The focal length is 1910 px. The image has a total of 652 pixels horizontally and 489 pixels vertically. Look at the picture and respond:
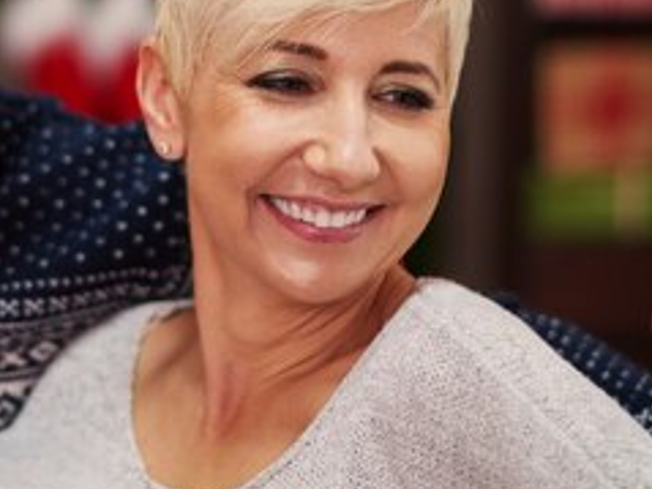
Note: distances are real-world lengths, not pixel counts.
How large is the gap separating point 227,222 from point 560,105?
3.92 metres

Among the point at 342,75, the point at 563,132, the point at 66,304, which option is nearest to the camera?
the point at 342,75

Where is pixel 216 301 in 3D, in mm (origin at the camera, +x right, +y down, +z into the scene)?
(-104, 54, 1814)

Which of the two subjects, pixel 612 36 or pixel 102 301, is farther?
pixel 612 36

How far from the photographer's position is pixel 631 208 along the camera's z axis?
220 inches

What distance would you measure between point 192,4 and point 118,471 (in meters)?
0.45

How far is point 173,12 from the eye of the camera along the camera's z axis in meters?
1.75

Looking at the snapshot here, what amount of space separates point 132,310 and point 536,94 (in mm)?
3558

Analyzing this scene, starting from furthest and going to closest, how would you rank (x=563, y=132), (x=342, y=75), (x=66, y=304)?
(x=563, y=132)
(x=66, y=304)
(x=342, y=75)

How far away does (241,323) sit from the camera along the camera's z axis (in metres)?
1.77

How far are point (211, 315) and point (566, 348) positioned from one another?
13.3 inches

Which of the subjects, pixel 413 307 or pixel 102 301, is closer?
pixel 413 307

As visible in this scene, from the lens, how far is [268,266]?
5.57 feet

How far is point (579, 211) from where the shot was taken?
5546 mm

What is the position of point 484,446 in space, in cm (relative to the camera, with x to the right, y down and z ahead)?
(13, 17, 160)

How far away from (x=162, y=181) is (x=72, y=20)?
3.03 m

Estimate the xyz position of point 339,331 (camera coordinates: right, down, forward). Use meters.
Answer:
(0.01, 0.08, 1.78)

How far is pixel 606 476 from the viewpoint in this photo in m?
1.59

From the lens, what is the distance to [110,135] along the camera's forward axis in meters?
2.20

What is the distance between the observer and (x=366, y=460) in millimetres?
1646

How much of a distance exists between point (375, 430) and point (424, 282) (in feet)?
0.56

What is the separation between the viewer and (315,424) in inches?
66.8

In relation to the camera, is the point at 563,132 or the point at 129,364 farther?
the point at 563,132
